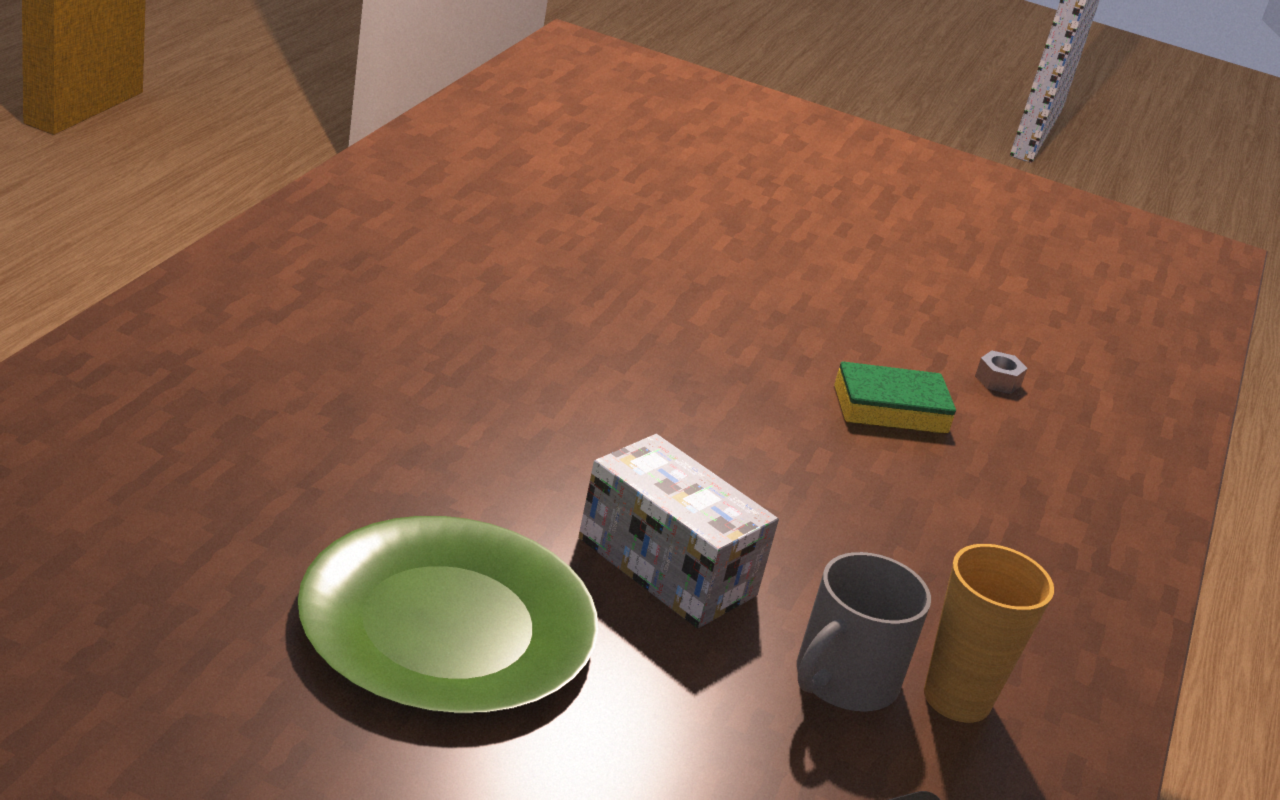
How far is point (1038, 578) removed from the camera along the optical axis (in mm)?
1163

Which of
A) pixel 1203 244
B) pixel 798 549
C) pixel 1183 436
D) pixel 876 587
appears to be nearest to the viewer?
pixel 876 587

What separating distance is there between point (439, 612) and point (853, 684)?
0.288 m

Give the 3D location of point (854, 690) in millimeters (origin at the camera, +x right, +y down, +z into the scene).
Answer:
(147, 199, 1166)

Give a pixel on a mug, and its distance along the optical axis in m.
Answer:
[856,642], 1.145 m

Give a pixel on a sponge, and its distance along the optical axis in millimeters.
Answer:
(894,397), 1491 millimeters

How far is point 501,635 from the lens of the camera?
1.168 m

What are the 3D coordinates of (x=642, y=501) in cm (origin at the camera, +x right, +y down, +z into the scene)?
(0.2, 7.3, 121.9)

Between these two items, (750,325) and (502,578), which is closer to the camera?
(502,578)

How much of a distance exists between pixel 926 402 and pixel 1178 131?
3.613m

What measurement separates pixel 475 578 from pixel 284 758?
0.718 ft

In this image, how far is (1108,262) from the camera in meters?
1.875

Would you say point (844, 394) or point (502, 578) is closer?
point (502, 578)

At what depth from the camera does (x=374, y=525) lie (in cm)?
122.5

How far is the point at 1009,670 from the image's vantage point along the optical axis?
1.164m

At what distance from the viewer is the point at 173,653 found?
1101 millimetres

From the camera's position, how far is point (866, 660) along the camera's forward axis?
1151 mm

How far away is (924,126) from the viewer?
4.472m

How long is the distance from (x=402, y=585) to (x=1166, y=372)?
85.6 centimetres
